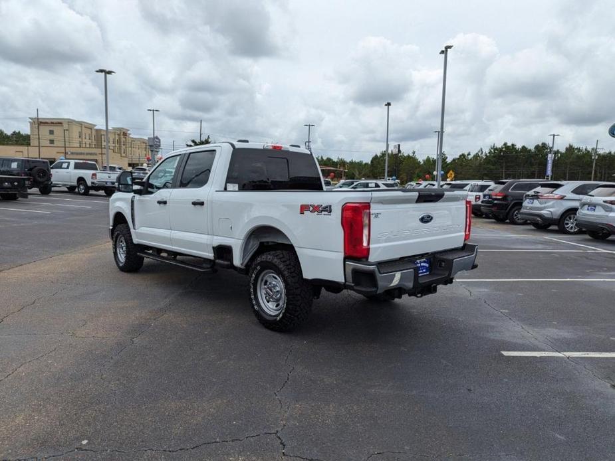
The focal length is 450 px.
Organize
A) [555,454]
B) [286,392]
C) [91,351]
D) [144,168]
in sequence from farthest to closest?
1. [144,168]
2. [91,351]
3. [286,392]
4. [555,454]

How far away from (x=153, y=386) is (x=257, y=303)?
1.63 metres

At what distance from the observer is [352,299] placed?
6.18 metres

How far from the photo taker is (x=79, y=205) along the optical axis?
20.8 m

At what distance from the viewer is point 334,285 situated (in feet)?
14.0

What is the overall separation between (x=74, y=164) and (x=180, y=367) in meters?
28.2

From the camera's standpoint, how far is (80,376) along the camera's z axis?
3.72 metres

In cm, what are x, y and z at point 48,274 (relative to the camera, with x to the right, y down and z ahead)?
(-425, 73, 743)

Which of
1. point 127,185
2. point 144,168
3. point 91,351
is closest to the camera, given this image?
point 91,351

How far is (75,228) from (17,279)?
7.02 meters

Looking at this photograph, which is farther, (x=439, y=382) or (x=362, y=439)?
(x=439, y=382)

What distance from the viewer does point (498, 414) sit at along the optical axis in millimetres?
3230

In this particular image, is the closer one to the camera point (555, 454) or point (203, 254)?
point (555, 454)

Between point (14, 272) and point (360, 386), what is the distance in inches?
260

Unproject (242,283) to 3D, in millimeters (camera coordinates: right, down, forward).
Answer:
(-1015, 823, 7055)

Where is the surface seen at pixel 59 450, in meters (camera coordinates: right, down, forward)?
(-1.50, 1.33, 2.73)

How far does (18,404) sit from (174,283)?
3703 mm

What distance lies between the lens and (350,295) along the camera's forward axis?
641 cm

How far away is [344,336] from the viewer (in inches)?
188

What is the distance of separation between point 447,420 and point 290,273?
202cm

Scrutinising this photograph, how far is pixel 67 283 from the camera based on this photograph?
22.6 ft

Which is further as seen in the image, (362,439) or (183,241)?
(183,241)

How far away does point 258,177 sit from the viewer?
5906 mm
